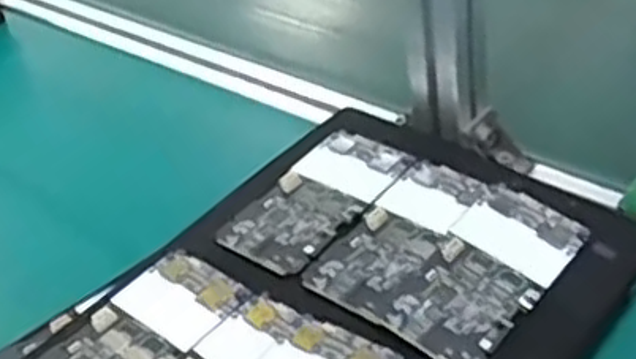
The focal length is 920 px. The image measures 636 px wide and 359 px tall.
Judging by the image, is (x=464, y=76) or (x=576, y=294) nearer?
(x=576, y=294)

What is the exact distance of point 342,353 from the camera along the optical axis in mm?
494

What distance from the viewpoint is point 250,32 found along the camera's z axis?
965mm

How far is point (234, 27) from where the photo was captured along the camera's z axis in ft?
3.247

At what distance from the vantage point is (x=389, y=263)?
21.65 inches

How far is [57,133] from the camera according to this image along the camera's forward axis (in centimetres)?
78.8

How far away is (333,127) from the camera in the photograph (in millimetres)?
653

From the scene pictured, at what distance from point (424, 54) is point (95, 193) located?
0.308 metres

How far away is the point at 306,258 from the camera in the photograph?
0.563m

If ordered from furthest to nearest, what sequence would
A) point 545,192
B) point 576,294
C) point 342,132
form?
point 342,132
point 545,192
point 576,294

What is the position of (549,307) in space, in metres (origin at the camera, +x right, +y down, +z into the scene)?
(0.130, 0.072, 0.519)

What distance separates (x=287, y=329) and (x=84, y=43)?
0.461m

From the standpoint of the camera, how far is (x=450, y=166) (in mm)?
612

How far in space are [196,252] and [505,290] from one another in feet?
0.619

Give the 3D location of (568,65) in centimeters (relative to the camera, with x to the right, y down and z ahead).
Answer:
(25.0, -11.3, 90.7)

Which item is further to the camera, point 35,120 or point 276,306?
point 35,120

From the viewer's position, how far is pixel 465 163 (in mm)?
618

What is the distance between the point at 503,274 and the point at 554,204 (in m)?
0.068

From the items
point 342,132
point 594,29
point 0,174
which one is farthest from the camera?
point 594,29

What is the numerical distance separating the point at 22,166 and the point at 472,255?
1.348 ft

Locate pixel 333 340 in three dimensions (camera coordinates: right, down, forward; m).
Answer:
(0.008, 0.086, 0.500)

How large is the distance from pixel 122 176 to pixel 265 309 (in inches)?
10.81

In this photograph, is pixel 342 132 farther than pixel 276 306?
Yes
